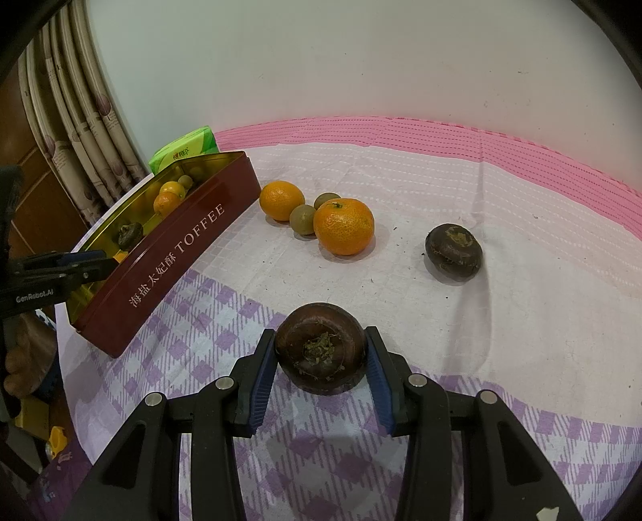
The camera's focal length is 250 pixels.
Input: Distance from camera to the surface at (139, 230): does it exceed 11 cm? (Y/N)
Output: Y
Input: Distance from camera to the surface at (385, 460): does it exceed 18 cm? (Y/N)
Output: N
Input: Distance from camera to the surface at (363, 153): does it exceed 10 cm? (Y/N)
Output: Y
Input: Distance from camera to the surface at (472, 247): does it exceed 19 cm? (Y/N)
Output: N
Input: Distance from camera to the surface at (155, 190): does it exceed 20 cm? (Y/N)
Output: Y
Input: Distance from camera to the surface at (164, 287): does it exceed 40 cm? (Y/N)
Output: N
